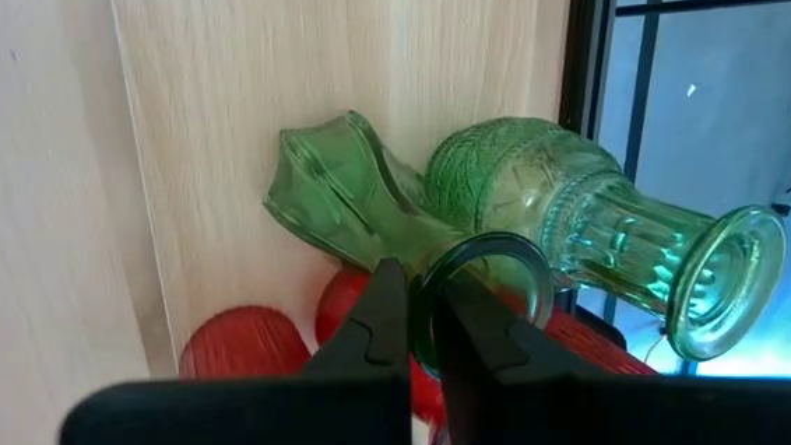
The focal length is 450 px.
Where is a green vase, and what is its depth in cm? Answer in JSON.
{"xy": [526, 181], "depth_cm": 18.1}
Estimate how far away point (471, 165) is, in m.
0.203
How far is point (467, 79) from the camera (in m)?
0.234
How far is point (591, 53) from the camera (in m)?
0.310
